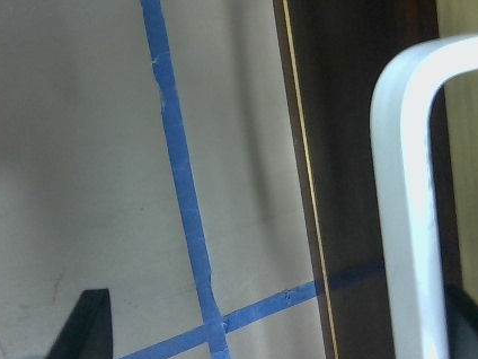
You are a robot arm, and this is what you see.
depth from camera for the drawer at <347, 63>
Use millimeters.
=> 221 millimetres.
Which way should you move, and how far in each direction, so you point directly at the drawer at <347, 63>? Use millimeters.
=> 38 millimetres right, 70 millimetres up.
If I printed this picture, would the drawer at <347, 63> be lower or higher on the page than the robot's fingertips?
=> Higher.
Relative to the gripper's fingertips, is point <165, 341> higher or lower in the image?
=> Lower.
